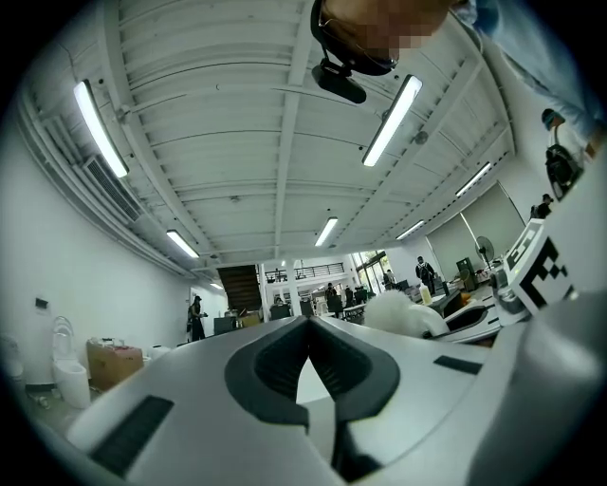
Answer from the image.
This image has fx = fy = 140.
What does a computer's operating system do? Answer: It manages the computer's hardware and lets other programs run on it.
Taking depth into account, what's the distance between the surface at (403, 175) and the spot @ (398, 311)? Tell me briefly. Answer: About 9.3 feet.
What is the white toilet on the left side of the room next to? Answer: A brown cardboard box
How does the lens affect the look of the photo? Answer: Fisheye distortion with dark, rounded corners
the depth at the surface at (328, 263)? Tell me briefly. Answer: Estimated at 18.7 feet.
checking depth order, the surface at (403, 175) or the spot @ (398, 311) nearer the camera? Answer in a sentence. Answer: The nearer one is the spot @ (398, 311).
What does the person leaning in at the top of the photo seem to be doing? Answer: Handling or operating the gripper
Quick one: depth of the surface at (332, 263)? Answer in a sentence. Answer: The surface at (332, 263) sits about 18.8 feet away.
